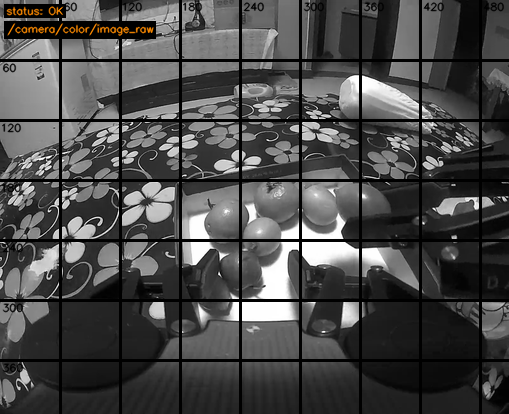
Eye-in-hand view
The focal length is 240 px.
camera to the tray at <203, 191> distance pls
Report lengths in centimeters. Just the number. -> 22.2
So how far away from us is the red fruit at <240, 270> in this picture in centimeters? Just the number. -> 16.3
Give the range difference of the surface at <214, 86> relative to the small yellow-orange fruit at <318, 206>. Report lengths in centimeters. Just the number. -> 134.4
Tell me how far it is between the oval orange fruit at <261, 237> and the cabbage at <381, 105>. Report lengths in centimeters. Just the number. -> 31.9
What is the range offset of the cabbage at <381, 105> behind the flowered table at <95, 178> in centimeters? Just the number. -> 4.8
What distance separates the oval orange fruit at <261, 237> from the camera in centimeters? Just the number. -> 18.1
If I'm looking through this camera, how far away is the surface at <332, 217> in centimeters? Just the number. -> 20.6
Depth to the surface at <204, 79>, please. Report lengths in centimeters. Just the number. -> 148.8
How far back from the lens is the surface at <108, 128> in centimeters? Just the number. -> 38.8
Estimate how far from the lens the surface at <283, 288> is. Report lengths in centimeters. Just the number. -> 18.0
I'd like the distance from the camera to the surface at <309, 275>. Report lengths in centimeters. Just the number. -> 10.9
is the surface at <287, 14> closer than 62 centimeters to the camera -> no
